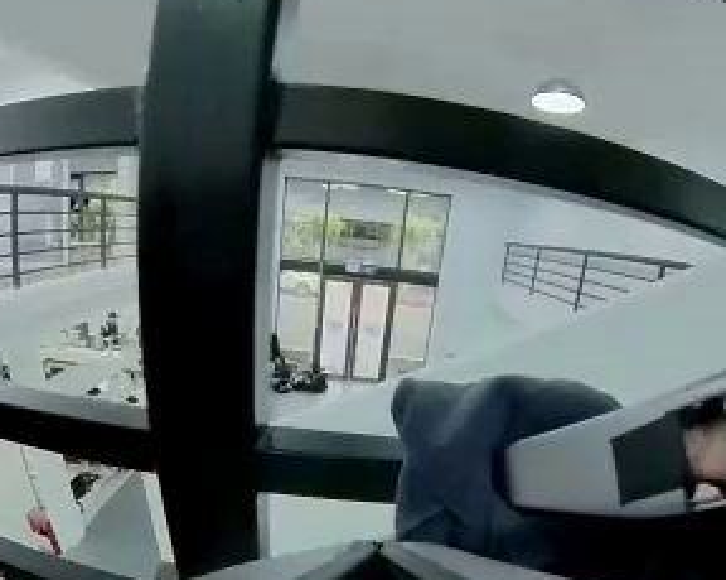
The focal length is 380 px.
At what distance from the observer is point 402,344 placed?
822.3cm

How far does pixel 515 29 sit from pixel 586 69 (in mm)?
1080

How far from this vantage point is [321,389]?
25.166 feet

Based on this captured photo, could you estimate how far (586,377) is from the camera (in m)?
1.72

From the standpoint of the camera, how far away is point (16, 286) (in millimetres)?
2642

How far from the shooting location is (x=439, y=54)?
4.66 meters

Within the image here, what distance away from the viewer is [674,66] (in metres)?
2.93

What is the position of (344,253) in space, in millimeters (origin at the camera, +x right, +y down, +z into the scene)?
(-391, -767, 7982)

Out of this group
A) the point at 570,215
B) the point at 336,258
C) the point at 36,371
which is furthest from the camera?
the point at 336,258

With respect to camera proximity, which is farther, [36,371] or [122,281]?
[122,281]

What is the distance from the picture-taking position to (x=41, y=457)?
9.313 feet

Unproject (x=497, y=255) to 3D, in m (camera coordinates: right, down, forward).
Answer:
(2.804, -0.761, 7.811)

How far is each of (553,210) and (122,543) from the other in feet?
25.14

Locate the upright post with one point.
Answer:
(218, 177)

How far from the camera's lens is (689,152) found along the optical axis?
293.6 cm

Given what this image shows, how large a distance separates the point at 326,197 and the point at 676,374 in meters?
6.99

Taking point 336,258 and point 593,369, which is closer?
point 593,369

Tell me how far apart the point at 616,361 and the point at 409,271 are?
250.70 inches
